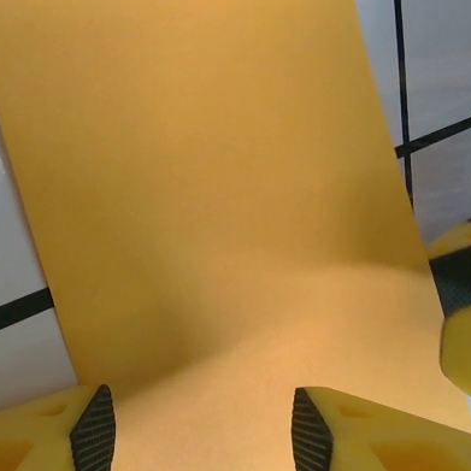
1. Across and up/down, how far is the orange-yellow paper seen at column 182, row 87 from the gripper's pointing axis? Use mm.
Left 4 mm, up 56 mm.
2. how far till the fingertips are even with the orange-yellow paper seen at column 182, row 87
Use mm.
~31 mm.
